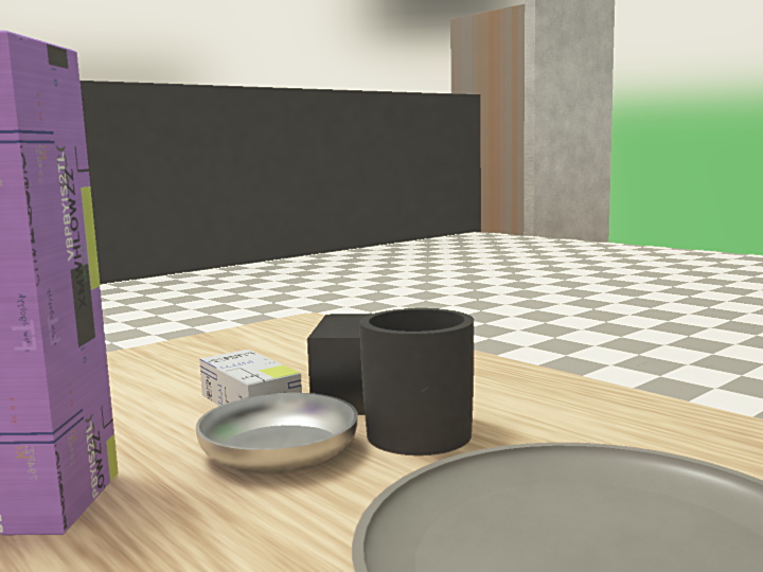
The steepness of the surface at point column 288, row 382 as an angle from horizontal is 90°.
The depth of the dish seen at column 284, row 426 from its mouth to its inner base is 15 millimeters.
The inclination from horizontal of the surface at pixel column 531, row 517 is 0°.
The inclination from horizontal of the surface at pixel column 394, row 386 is 89°.
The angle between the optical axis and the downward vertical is 80°.
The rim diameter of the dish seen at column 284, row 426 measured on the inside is 79 millimeters.
